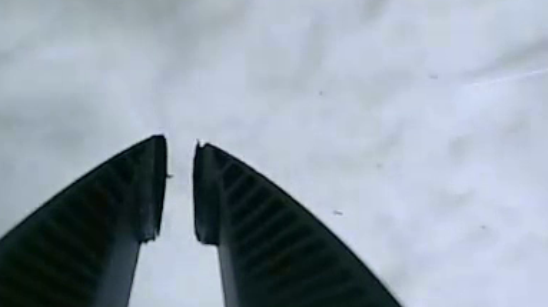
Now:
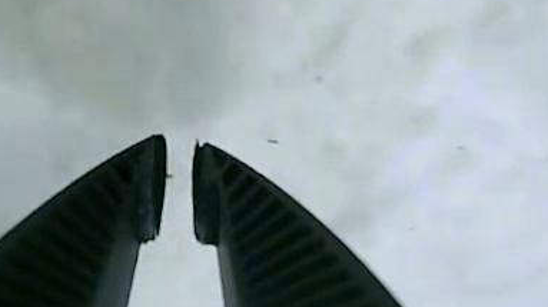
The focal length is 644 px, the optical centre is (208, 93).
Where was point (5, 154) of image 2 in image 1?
hidden
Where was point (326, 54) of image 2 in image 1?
[386, 147]
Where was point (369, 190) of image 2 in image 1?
[407, 255]
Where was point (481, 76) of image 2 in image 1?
[502, 172]
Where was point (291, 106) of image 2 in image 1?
[353, 184]
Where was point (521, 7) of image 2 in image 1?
[535, 123]
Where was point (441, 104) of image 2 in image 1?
[470, 191]
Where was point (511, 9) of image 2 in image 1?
[528, 124]
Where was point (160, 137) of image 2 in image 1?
on the gripper
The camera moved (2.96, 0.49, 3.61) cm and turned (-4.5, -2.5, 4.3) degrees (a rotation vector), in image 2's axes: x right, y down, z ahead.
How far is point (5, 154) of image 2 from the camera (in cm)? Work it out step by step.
In image 1: hidden, so can't triangulate
Estimated depth ≈ 14.1 cm
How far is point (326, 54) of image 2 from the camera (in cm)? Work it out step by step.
In image 1: (386, 147)
Lens distortion: small
With the camera's turn undone = (386, 147) rotated by (4.5, 2.5, -4.3) degrees = (418, 82)
Disparity in x = 418 − 326 = 92 px
Pixels from centre = 418 − 208 = 210 px
Depth = (focal length × move right − pixels from centre × move ahead) / disparity = (644 × 2.96 − 210 × 3.61) / 92 = (1906.24 − 758.1) / 92 = 1148.14 / 92 = 12.5 cm
